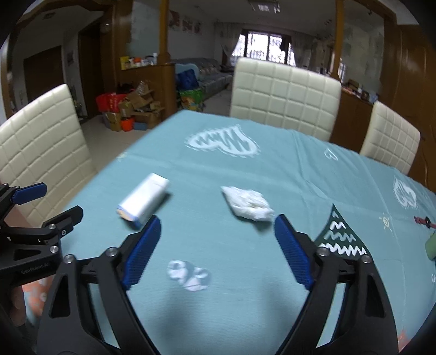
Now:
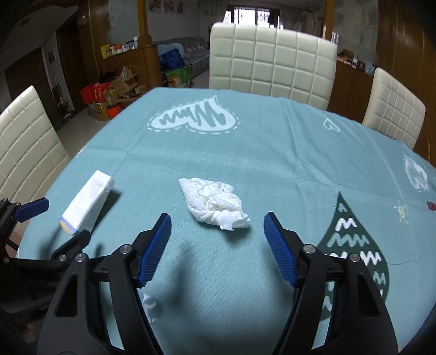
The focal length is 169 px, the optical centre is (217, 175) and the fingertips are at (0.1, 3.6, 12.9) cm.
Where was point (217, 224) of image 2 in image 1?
[251, 216]
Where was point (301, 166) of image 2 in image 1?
[305, 184]
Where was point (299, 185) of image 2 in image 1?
[304, 197]
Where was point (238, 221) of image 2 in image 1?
[267, 213]
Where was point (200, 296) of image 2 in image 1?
[239, 267]
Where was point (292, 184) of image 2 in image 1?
[299, 196]
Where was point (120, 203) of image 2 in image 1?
[172, 201]
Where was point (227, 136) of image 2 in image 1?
[252, 160]
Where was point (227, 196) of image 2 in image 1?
[258, 199]
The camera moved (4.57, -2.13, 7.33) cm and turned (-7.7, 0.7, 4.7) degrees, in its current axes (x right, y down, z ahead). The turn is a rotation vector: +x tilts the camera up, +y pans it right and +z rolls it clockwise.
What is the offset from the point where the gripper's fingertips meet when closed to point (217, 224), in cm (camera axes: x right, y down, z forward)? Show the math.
In image 1: (251, 216)
Lens distortion: small
Without the rotation = (251, 216) rotated by (7.7, -0.7, -4.7) degrees = (250, 190)
Parallax in y = 190 − 224 = -34 px
Pixels from centre = 190 − 175 = 15 px
Depth = (focal length × move down − pixels from centre × move ahead) / parallax = (169 × (-2.13) − 15 × 7.33) / (-34) = (-359.97 − 109.95) / (-34) = -469.92 / (-34) = 13.8 cm
Right of the camera = (x − centre x) × depth / focal length = (217 − 217) × 13.8 / 169 = 0.0 cm
Down from the camera = (y − centre y) × depth / focal length = (224 − 175) × 13.8 / 169 = 4.0 cm
Offset = (right, down, depth) − fingertips = (0.0, 4.0, 13.8) − (0.1, 3.6, 12.9) = (-0.1, 0.4, 0.9) cm
Is that point where the fingertips would close? maybe
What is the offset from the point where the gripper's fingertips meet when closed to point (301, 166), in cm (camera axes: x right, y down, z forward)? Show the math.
In image 1: (305, 184)
Lens distortion: too large to triangulate
Depth by eye ≈ 21.3 cm
Right of the camera ≈ 11.6 cm
Down from the camera ≈ -1.3 cm
Offset = (right, down, depth) − fingertips = (11.6, -1.3, 21.3) − (0.1, 3.6, 12.9) = (11.5, -4.9, 8.4) cm
Is that point where the fingertips would close? no
